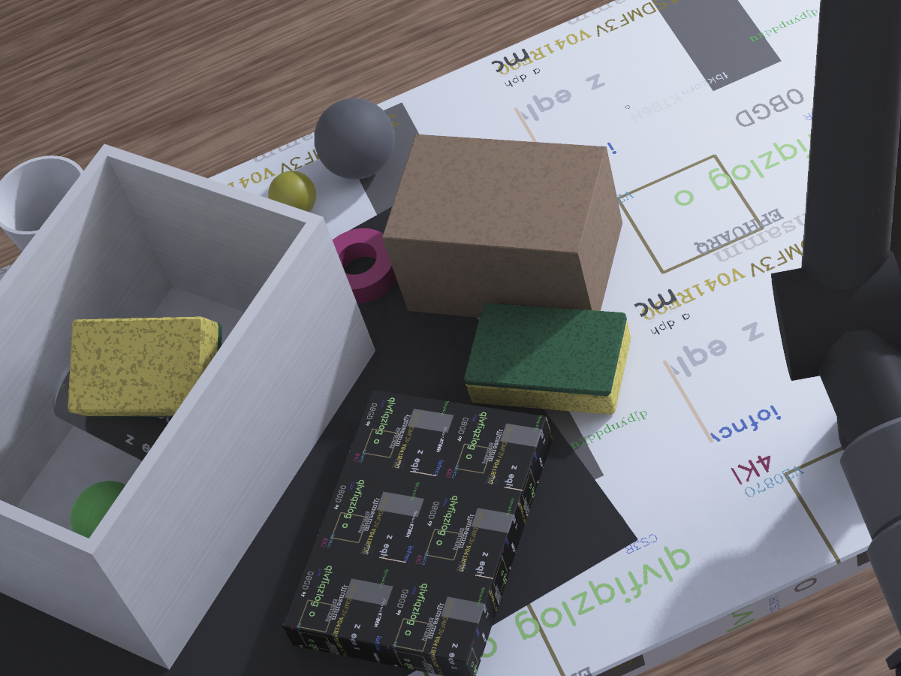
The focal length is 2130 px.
Okay, and how long is the sponge located at (x=548, y=358)? Answer in a sentence.
Physically, the sponge located at (x=548, y=358) is about 0.12 metres in length.
Width across the sponge located at (x=548, y=358), please. Answer in a sentence.
The sponge located at (x=548, y=358) measures 0.08 metres across.
If I drew a straight line from the box located at (x=420, y=534) to the sponge located at (x=548, y=358), how long would it be? Answer in a sentence.
The direct distance between the box located at (x=420, y=534) and the sponge located at (x=548, y=358) works out to 0.17 metres.
